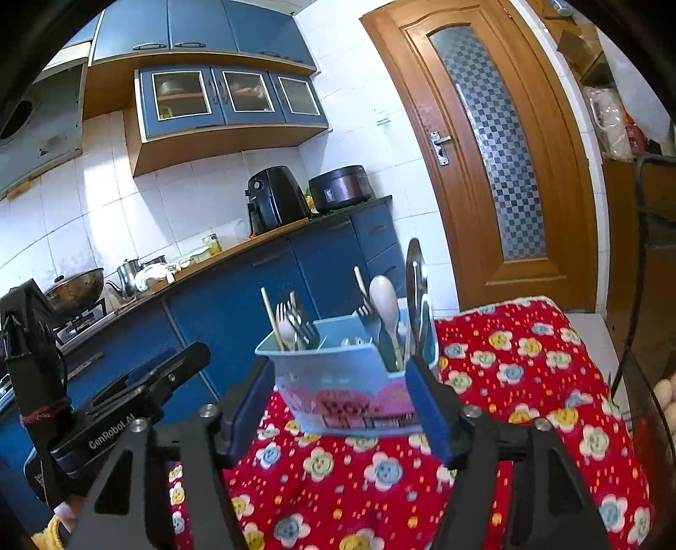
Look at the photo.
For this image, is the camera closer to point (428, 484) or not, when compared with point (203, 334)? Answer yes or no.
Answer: Yes
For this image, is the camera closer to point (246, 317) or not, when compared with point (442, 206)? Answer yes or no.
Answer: Yes
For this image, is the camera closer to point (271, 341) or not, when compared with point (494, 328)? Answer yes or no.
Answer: Yes
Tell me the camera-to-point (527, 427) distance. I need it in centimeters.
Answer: ~6.3 cm
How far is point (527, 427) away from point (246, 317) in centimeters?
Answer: ~74.1 cm
